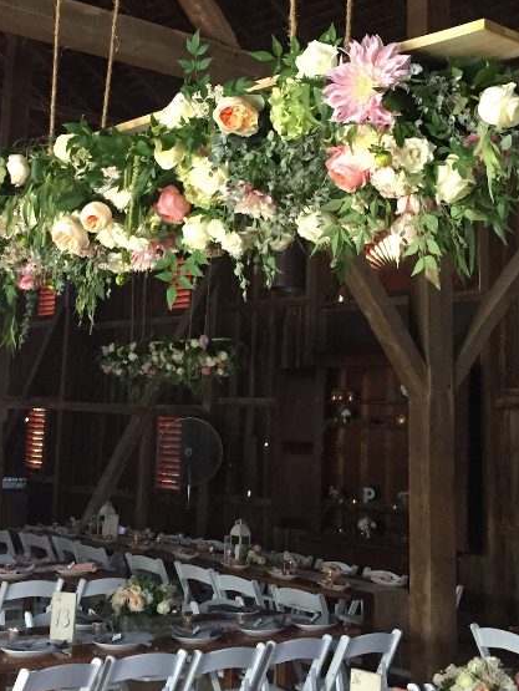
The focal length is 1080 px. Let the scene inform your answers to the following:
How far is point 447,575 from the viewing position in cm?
698

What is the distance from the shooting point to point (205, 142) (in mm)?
3140

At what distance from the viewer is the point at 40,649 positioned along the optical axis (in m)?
5.34

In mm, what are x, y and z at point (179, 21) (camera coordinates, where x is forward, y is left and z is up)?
(11684, 875, 3578)

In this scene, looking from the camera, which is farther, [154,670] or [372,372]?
[372,372]

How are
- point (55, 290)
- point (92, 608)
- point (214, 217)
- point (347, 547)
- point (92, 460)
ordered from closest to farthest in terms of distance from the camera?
point (214, 217), point (55, 290), point (92, 608), point (347, 547), point (92, 460)

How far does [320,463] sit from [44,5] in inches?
276

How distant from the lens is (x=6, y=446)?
51.4 ft

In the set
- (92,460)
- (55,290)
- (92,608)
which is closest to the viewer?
(55,290)

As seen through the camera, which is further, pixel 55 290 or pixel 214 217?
pixel 55 290

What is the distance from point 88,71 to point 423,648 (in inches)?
342

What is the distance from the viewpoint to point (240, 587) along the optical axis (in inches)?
282

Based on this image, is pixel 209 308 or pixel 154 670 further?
pixel 209 308

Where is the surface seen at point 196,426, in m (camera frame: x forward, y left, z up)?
(12.41, 0.72, -0.90)

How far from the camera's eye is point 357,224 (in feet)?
9.73

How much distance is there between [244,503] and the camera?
12418 millimetres

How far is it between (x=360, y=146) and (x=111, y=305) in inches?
465

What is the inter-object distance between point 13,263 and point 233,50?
1.97m

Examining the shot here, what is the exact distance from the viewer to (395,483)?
1090 cm

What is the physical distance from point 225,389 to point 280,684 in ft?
19.9

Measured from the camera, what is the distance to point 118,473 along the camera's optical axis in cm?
1227

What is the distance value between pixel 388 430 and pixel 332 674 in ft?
17.2

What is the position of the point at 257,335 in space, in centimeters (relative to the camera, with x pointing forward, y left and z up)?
(1246, 3, 12)
